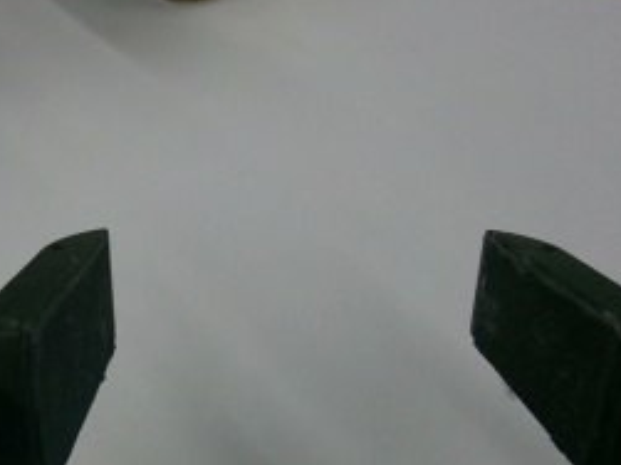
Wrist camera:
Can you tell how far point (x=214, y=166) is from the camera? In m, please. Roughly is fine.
0.23 metres

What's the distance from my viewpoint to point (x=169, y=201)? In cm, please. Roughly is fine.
21 centimetres

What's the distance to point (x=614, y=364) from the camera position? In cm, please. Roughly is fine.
7 centimetres

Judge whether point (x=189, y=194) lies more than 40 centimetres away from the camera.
nope

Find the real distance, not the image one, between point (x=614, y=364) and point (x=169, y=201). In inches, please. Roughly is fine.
7 inches

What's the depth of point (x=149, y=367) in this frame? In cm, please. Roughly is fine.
17 centimetres

